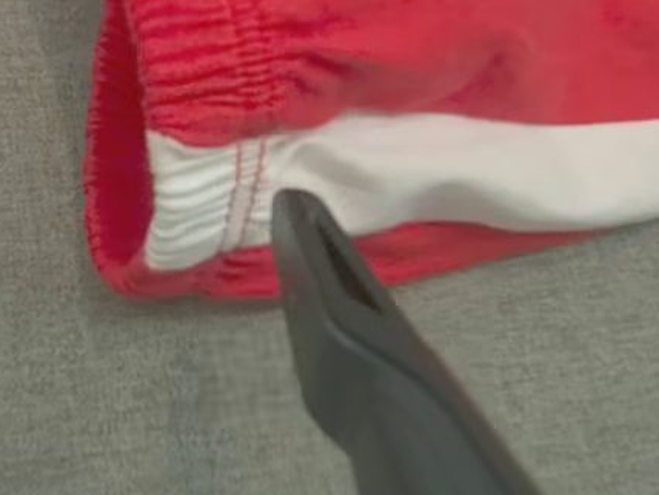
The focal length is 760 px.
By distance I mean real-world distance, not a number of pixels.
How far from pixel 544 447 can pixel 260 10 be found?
0.111m

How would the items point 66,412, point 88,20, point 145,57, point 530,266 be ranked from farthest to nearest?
point 530,266 → point 88,20 → point 66,412 → point 145,57

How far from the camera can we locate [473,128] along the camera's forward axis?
142 mm

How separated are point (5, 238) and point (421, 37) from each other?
8.3cm

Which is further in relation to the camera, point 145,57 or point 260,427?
point 260,427

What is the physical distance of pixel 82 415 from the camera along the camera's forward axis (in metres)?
0.134

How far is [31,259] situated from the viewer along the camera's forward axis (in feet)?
0.449

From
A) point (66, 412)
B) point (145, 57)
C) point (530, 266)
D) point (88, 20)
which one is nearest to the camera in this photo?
point (145, 57)

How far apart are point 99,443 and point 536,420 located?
8.9 cm

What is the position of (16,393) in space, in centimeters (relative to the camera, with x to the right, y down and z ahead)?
(-5.5, 2.7, 13.0)

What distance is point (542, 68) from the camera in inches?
5.77

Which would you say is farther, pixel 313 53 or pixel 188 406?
pixel 188 406

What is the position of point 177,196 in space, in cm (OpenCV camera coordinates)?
(-2.1, -0.7, 10.4)

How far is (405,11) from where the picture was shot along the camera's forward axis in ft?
0.369

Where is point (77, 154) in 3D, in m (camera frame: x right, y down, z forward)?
(-0.050, -0.019, 0.146)

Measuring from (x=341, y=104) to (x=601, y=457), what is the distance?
0.330 feet

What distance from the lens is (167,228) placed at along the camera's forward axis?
10.6cm

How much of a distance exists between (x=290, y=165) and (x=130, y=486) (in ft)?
0.213

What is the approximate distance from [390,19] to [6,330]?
3.36 inches

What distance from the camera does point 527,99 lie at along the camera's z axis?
14.9 cm

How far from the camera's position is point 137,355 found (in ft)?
0.462

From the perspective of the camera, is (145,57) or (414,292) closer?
(145,57)

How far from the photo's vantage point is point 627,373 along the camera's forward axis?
0.605ft
